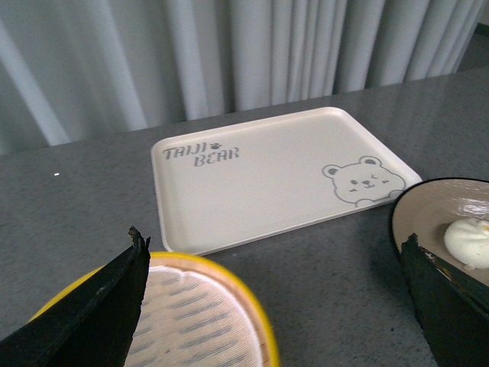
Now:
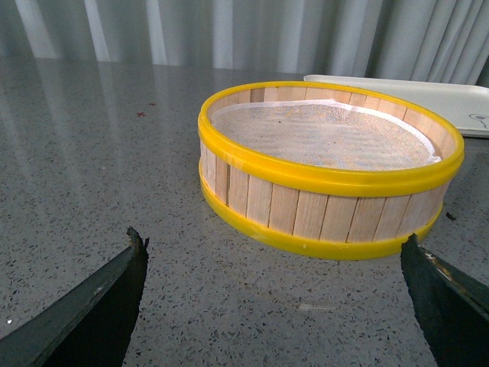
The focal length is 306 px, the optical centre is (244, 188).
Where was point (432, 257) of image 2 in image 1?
on the gripper
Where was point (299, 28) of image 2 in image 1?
[136, 88]
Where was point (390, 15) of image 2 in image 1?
[231, 52]
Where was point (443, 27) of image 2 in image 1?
[286, 60]
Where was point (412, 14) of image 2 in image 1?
[253, 52]
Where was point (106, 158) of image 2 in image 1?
out of view
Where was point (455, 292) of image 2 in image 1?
on the gripper
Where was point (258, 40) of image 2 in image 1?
[94, 105]
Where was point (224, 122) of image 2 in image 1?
out of view
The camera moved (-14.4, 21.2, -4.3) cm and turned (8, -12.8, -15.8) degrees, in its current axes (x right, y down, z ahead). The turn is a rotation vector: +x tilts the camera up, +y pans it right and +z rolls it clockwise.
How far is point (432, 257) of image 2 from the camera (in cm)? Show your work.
In image 1: it moves with the camera, so can't triangulate
Estimated depth ≈ 8.8 cm
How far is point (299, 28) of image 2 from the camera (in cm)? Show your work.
In image 1: (136, 88)
Lens distortion: small
With the camera's turn undone = (136, 88) rotated by (-8, 12.8, 15.8) degrees = (233, 122)
Shift in y = 122 - 28 = 94 px
Pixels from centre = 122 - 188 = -66 px
Depth = (focal length × move down - pixels from centre × move ahead) / shift = (306 × 21.2 - (-66) × (-4.3)) / 94 = (6487.2 - 283.8) / 94 = 6203.4 / 94 = 66.0 cm
